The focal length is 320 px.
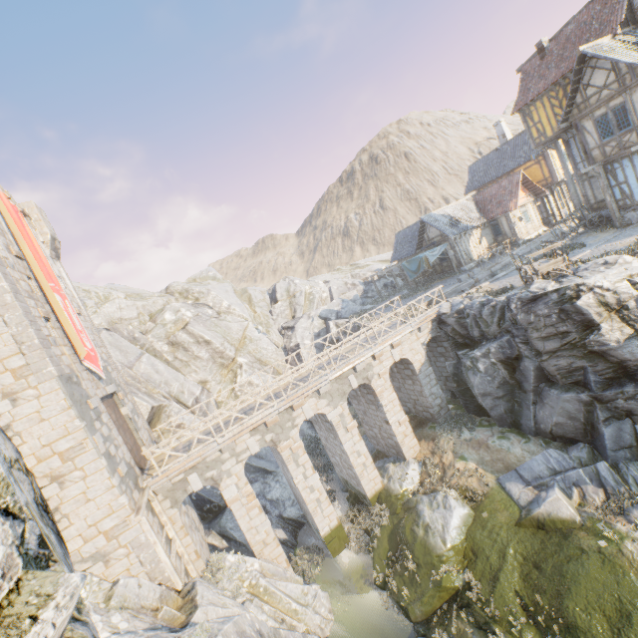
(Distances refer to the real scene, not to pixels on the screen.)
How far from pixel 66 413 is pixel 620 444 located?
20422 mm

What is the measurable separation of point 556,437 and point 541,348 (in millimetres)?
4377

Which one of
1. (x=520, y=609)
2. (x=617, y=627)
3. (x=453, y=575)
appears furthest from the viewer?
(x=453, y=575)

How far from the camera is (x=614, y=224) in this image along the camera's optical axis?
63.5ft

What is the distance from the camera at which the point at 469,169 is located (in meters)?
38.5

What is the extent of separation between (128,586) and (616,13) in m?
33.7

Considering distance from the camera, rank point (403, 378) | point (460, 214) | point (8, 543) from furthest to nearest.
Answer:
point (460, 214), point (403, 378), point (8, 543)

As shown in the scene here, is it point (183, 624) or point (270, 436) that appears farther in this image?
point (270, 436)

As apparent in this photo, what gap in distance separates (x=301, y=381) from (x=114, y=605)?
11067mm

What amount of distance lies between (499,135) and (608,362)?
31689 mm

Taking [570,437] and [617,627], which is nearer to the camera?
[617,627]

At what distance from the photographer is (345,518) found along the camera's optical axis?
17.9 m

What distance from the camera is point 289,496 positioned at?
797 inches

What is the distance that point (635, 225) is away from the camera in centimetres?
1816

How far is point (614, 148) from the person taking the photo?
58.9 feet

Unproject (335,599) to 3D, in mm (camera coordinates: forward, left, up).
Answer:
(14000, -722, -12316)

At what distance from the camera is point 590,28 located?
18703mm

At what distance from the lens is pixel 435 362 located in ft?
71.8

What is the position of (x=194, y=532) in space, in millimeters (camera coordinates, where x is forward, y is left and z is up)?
(14750, 5739, -9887)

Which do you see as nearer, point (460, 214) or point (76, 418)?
point (76, 418)

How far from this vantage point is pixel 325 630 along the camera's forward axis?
502 inches

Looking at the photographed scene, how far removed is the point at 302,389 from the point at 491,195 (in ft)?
93.6

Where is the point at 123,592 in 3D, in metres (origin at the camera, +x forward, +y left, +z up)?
(9.34, 5.74, -8.02)
